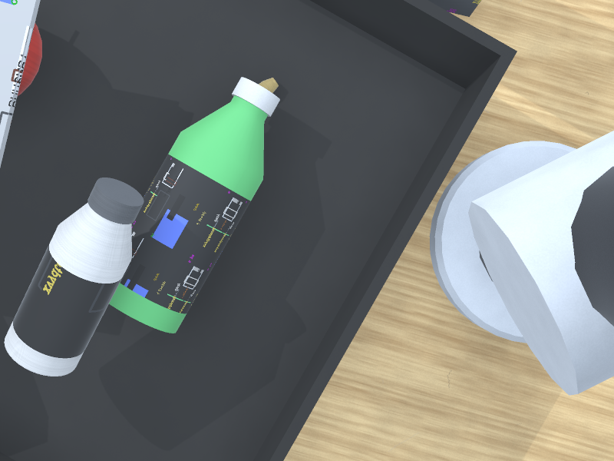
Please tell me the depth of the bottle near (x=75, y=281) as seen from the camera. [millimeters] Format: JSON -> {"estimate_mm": 516}
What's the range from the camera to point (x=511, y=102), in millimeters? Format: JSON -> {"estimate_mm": 623}
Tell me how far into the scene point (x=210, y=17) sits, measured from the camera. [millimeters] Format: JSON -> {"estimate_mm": 622}
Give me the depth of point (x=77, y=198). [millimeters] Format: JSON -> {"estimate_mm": 622}
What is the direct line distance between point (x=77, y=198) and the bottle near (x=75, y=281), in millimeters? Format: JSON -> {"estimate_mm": 121}
